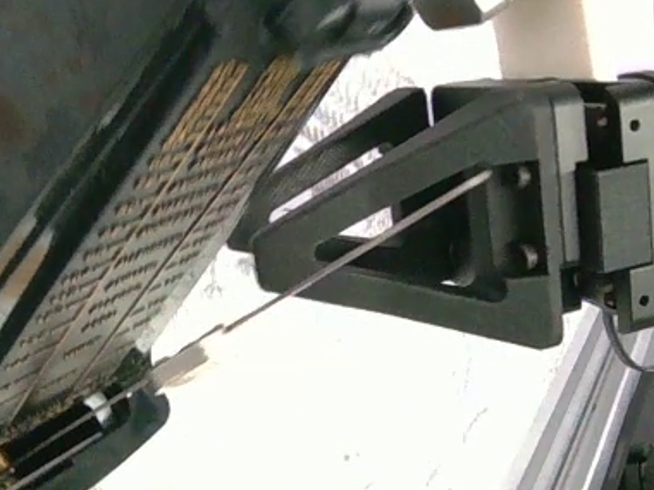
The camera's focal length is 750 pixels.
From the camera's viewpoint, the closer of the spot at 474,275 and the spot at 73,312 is the spot at 73,312.
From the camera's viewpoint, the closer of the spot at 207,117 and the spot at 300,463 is the spot at 207,117.
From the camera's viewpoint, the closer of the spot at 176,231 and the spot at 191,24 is the spot at 191,24.
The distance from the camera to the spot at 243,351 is 295 millimetres.
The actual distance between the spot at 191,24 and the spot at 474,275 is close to 138 millimetres.
